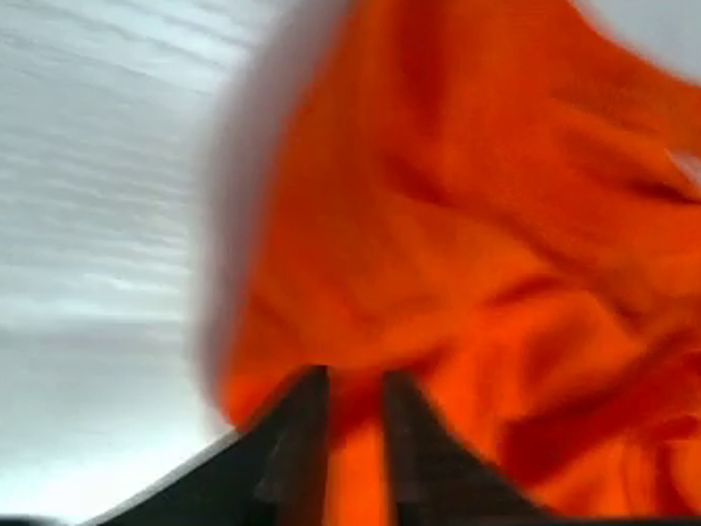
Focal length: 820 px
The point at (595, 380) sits 0.220 meters from the camera.
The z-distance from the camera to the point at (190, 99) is 0.161 meters.
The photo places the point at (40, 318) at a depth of 0.153 meters.
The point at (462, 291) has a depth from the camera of 0.187 meters.
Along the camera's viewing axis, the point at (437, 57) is 0.174 meters out.
